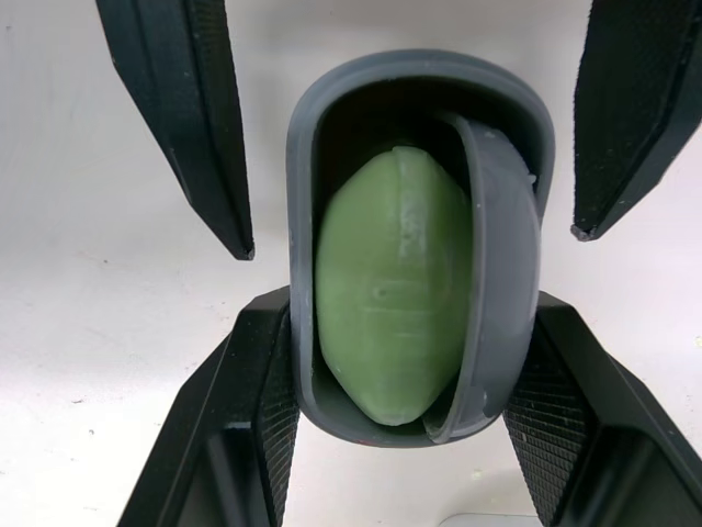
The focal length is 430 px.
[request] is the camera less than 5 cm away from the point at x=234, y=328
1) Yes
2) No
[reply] 2
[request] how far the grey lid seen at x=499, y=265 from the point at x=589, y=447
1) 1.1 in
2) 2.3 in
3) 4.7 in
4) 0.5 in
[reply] 1
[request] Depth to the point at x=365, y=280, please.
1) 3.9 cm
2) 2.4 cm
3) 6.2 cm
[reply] 3
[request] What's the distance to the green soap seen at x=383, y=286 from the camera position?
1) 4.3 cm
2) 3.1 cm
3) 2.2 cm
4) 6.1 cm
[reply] 4
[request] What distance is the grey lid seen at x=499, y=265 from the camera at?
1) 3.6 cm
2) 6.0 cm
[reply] 2
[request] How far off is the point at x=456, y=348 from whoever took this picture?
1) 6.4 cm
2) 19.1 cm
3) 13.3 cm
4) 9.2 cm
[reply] 1
